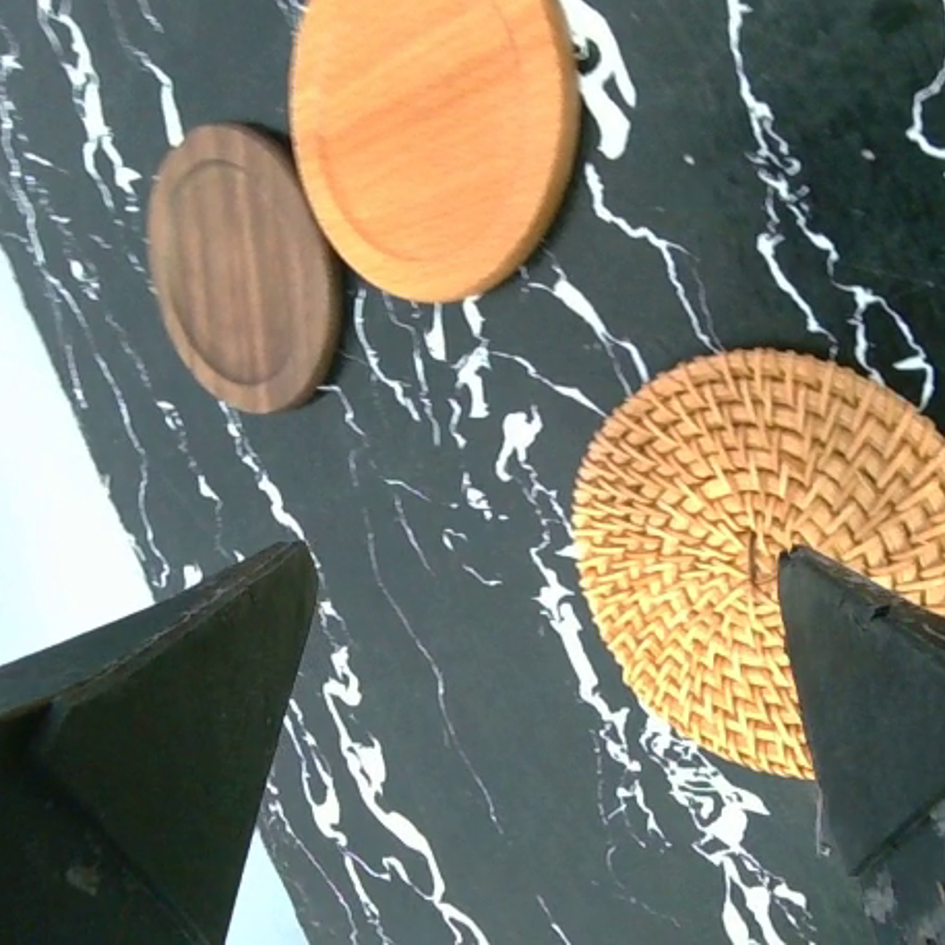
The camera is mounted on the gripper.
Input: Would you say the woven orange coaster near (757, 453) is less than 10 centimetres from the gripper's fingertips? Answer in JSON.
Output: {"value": true}
